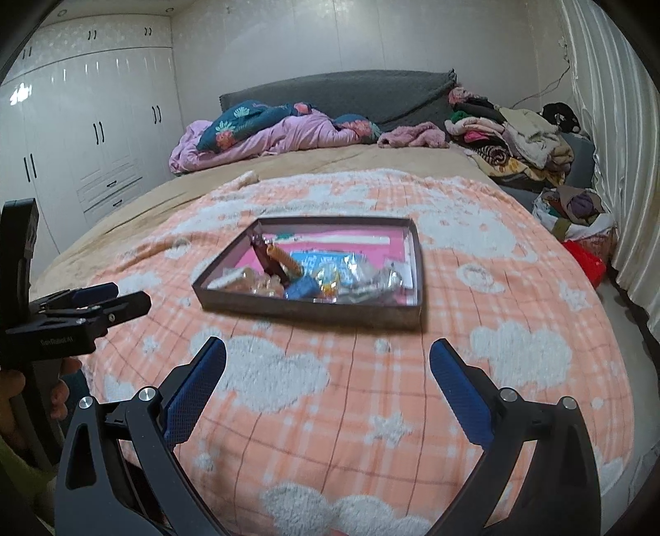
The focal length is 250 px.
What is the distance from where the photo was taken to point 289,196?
70.5 centimetres

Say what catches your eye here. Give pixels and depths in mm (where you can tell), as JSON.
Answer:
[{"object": "glossy wardrobe doors", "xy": [83, 136]}, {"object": "box", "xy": [314, 309], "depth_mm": 284}]

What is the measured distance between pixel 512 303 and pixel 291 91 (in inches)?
91.02

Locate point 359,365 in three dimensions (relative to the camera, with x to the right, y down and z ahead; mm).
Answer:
(34, 98, 250)

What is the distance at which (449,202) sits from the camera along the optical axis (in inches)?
22.77

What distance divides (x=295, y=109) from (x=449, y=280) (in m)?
1.86

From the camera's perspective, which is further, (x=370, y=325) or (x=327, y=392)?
(x=370, y=325)

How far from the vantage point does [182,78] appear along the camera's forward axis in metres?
1.94

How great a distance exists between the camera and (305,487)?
0.15 metres

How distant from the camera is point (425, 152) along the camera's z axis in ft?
3.82

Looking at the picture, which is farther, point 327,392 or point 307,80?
point 307,80

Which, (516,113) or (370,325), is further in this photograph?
(516,113)

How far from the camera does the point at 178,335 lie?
0.973ft

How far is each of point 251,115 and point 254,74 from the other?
3.371 feet

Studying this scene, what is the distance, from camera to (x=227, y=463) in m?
0.17

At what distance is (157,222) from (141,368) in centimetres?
65.2

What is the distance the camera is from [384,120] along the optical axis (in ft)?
5.75

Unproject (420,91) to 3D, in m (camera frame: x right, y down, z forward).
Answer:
(0.743, -1.447, 1.558)
